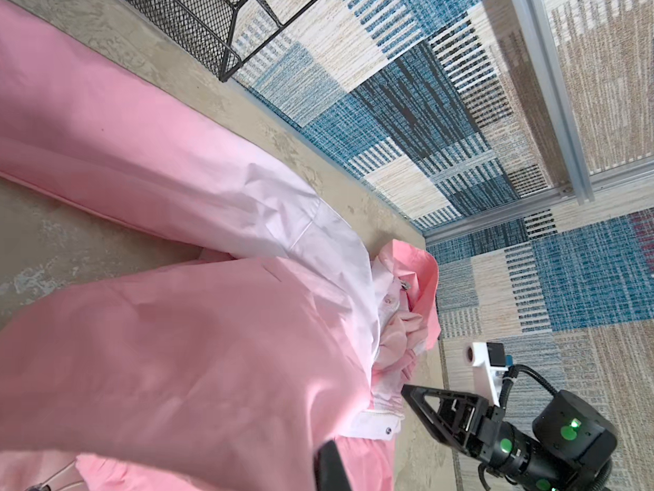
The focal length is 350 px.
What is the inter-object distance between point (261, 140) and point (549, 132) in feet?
1.881

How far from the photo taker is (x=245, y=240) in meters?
0.349

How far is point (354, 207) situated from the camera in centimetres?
75.8

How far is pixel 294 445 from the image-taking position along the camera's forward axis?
8.2 cm

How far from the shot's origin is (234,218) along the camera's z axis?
13.78 inches

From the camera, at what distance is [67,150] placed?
0.299 metres

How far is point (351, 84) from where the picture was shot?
2.036 ft

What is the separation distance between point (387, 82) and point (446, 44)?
10.2 centimetres

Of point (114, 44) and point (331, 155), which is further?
point (331, 155)

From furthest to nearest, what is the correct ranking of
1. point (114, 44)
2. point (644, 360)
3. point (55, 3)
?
point (644, 360) > point (114, 44) > point (55, 3)

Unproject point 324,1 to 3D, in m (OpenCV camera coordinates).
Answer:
(-0.006, -0.315, 0.502)

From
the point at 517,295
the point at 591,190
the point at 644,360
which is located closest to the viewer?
the point at 644,360

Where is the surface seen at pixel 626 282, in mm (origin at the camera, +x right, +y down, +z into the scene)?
(623, 75, 782)

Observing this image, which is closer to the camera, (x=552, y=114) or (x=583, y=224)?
(x=552, y=114)

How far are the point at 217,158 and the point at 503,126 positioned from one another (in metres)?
0.601

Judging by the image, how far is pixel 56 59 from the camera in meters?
0.287

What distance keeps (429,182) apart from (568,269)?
14.55 inches

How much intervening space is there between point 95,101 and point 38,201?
0.099 meters

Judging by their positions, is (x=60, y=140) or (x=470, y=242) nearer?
(x=60, y=140)

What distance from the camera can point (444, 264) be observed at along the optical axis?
1059 millimetres

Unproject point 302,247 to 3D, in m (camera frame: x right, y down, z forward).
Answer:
(-0.029, 0.002, 0.376)

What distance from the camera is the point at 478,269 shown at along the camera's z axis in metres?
0.990

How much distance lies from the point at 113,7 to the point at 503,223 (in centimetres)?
94.5
